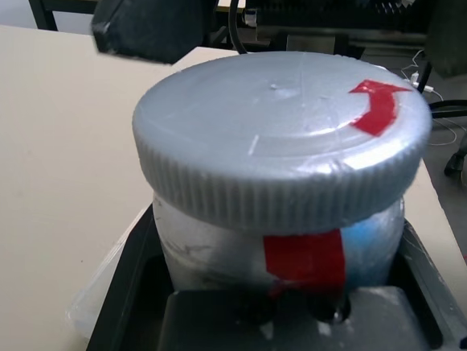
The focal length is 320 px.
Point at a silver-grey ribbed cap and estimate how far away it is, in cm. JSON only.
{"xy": [280, 143], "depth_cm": 6.0}
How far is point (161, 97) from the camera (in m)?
0.075
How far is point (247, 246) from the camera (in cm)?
6.4
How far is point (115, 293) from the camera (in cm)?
7.4
